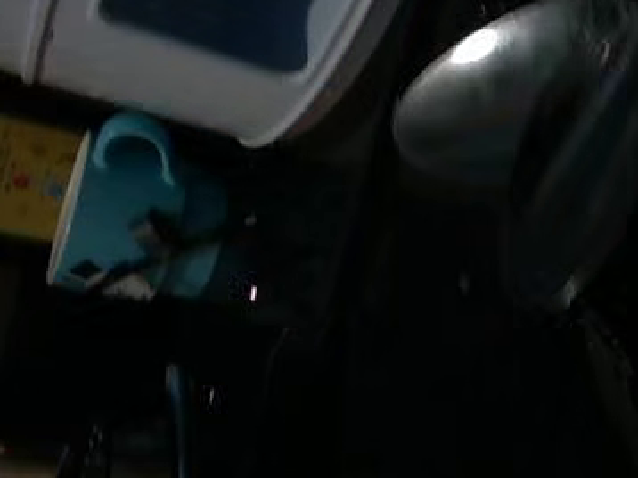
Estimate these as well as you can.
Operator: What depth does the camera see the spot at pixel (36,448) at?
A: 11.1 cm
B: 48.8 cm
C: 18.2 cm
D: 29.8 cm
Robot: B
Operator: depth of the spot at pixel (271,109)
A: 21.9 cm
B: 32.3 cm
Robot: B
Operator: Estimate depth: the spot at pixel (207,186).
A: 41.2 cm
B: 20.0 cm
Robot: A
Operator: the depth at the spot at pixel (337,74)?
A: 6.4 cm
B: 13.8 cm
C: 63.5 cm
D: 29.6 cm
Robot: D
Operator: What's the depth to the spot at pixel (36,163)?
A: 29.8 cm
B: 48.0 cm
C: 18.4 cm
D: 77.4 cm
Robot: B
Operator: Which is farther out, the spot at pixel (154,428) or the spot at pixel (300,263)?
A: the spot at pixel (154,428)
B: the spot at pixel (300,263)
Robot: A
